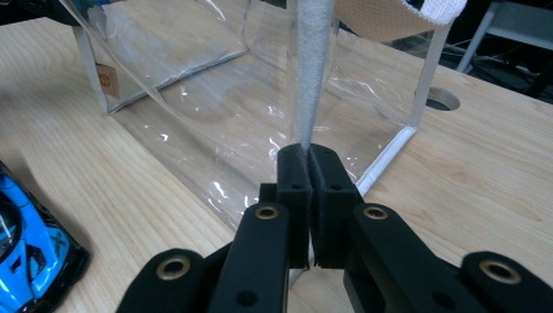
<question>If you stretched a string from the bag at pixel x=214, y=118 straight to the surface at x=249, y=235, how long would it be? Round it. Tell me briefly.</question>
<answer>Around 23 cm, point to point.</answer>
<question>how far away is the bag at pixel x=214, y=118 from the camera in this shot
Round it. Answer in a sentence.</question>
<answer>It's 28 cm away.</answer>
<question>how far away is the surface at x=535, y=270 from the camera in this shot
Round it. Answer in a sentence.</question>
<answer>The surface at x=535, y=270 sits about 18 cm away.</answer>
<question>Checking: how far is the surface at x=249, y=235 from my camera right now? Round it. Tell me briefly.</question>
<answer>Maybe 6 cm.</answer>
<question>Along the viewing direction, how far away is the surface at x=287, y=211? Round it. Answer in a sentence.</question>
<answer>I'd say 7 cm.</answer>
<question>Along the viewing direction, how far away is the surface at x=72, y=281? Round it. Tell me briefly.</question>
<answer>Estimated at 16 cm.</answer>
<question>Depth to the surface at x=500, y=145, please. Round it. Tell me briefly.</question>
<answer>27 cm, roughly.</answer>
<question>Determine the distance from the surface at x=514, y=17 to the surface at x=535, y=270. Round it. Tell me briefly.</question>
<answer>Approximately 182 cm.</answer>
